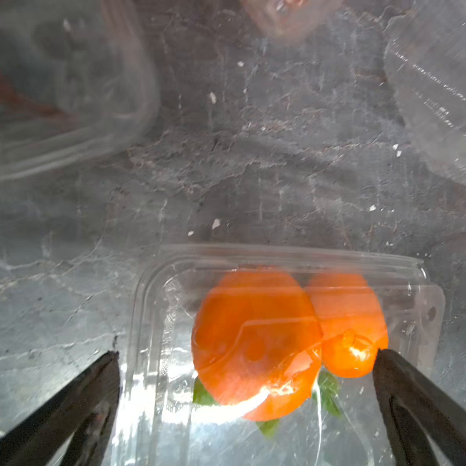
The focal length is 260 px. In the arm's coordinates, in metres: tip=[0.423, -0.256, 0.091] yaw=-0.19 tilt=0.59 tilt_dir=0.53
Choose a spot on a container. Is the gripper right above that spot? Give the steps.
Container: at (168, 431)
Spot straight below the gripper: (195, 300)
Offset right in the picture ≈ -0.019 m
Offset up in the picture ≈ -0.078 m
Picture right, in the arm's axes = (cos(yaw), sin(yaw)) = (cos(-0.19), sin(-0.19)) = (0.982, -0.189)
Picture up, in the arm's axes = (-sin(yaw), cos(yaw)) = (0.189, 0.982)
Move = offset right × picture right + offset up × picture up = -0.019 × (0.982, -0.189) + (-0.078) × (0.189, 0.982) = (-0.033, -0.073) m
Goal = tip + move = (0.423, -0.256) + (-0.033, -0.073) = (0.390, -0.329) m
Distance to move = √((-0.033)² + (-0.073)²) = 0.080 m
Lined up (within 0.02 m)? 0.080 ≥ 0.02, so no
